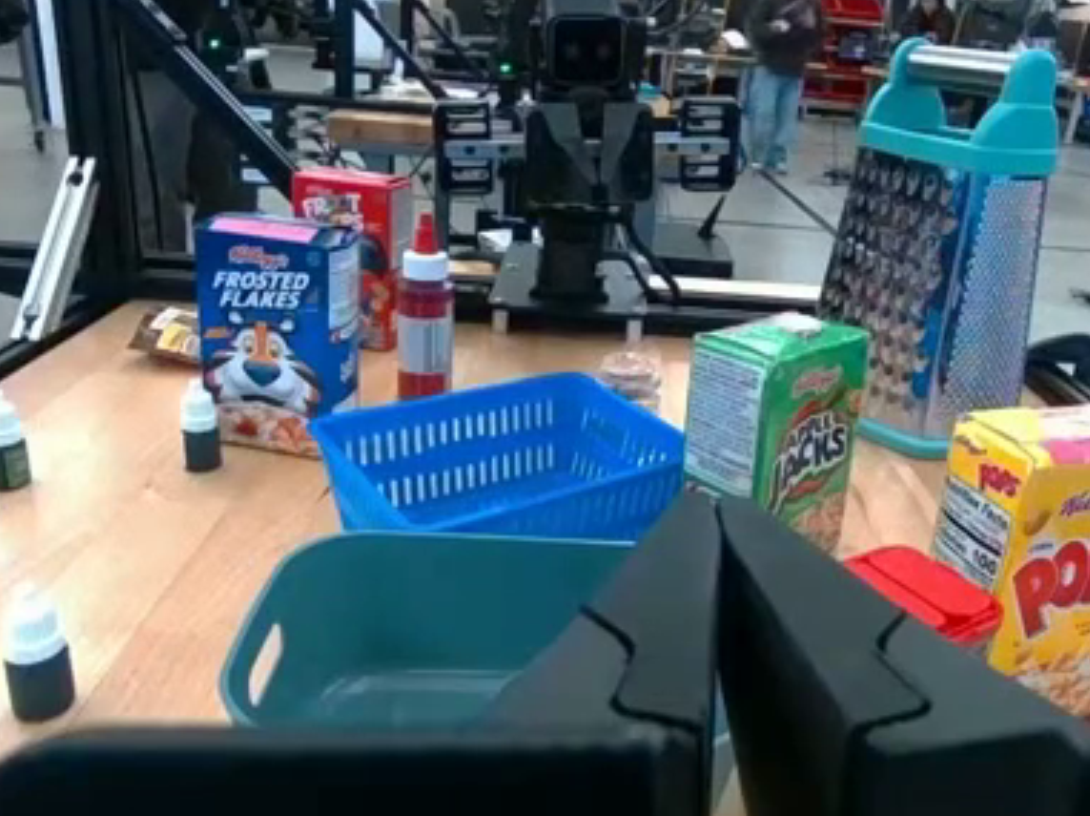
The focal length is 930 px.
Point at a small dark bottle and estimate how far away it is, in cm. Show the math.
Location: (38, 657)
Edge pixels: (33, 587), (43, 719)
Span in pixels = sqrt((43 - 33)^2 + (719 - 587)^2) = 132 px
Real span ≈ 4.5 cm
Distance from the camera = focal length * real span / span in pixels = 930 * 4.5 / 132 = 31.7 cm
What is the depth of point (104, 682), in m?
0.336
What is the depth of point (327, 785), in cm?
3.4
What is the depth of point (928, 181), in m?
0.564
